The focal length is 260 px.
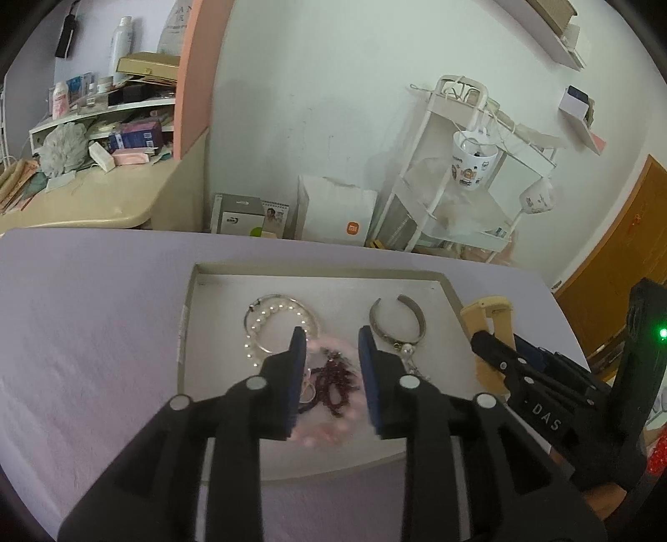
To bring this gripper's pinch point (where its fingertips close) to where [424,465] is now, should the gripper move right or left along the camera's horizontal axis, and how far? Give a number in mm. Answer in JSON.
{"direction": "right", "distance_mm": 22}

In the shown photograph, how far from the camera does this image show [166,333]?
18.4 cm

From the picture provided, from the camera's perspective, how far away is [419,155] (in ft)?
2.211

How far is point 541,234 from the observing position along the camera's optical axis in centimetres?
118.2

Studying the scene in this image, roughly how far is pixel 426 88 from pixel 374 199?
0.397 meters

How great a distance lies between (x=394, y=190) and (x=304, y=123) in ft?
1.100

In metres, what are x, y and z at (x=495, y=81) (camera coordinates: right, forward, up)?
(0.538, 0.535, 0.630)

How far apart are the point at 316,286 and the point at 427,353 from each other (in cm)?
13.8

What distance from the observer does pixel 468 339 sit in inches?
10.57

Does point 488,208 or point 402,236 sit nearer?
point 488,208

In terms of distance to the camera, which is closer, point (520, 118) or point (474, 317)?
point (474, 317)

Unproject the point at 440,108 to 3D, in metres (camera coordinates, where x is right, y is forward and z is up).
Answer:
(0.280, 0.519, 0.424)

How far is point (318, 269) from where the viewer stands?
0.263 m

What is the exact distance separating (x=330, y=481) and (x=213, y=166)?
2.536 feet

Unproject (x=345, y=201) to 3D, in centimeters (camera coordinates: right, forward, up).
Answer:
(4.0, 75.0, 21.3)

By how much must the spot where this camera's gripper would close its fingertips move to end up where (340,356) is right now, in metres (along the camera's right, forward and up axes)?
(0.008, 0.089, -0.040)

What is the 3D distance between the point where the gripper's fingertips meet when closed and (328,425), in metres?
0.096

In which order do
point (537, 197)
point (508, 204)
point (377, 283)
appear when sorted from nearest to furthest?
1. point (377, 283)
2. point (537, 197)
3. point (508, 204)

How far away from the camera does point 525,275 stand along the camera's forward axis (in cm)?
46.7

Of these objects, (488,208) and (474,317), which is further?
(488,208)

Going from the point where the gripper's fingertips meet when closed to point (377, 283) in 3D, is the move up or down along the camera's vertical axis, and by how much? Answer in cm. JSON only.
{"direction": "up", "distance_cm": 2.2}

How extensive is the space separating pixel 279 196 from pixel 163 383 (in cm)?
71.0

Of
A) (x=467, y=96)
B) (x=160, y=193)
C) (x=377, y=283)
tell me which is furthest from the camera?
(x=467, y=96)

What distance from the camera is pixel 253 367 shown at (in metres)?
0.189

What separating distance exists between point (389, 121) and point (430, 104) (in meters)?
0.137

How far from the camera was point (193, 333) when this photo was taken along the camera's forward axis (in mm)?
185

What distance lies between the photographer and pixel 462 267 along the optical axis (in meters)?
0.389
